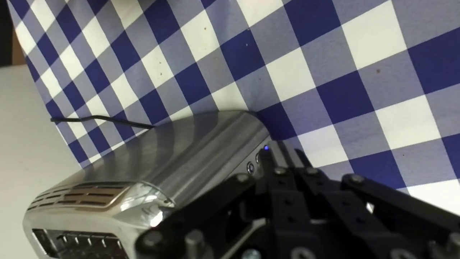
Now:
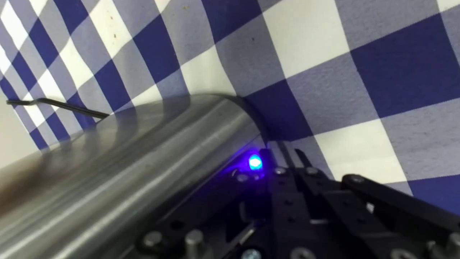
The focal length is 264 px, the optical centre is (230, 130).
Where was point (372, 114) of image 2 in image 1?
[330, 122]
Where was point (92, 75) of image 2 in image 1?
[138, 99]
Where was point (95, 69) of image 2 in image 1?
[140, 95]
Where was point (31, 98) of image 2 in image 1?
[76, 116]
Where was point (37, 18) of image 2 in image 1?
[95, 59]
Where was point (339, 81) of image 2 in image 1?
[311, 104]
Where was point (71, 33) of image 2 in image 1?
[124, 71]
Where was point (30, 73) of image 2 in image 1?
[80, 97]
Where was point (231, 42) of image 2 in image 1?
[246, 80]
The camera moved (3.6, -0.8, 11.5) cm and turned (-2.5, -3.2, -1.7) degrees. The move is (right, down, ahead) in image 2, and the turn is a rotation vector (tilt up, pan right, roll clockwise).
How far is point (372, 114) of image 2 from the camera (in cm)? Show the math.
In image 1: (330, 122)
Lens distortion: small
Corrected for the turn = (330, 122) rotated by (2.5, 3.2, 1.7) degrees = (348, 113)
Shift in x = 348 - 372 = -24 px
Pixels from centre = 348 - 230 = 118 px
Depth = (focal length × move right - pixels from centre × move ahead) / shift = (264 × 3.6 - 118 × 11.5) / (-24) = (950.4 - 1357) / (-24) = -406.6 / (-24) = 16.9 cm
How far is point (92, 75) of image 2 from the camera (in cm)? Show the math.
In image 1: (138, 99)
Lens distortion: small
Corrected for the turn = (138, 99) rotated by (2.5, 3.2, 1.7) degrees = (155, 85)
Shift in x = 155 - 92 = 63 px
Pixels from centre = 155 - 230 = -75 px
Depth = (focal length × move right - pixels from centre × move ahead) / shift = (264 × 3.6 - (-75) × 11.5) / 63 = (950.4 - (-862.5)) / 63 = 1812.9 / 63 = 28.8 cm
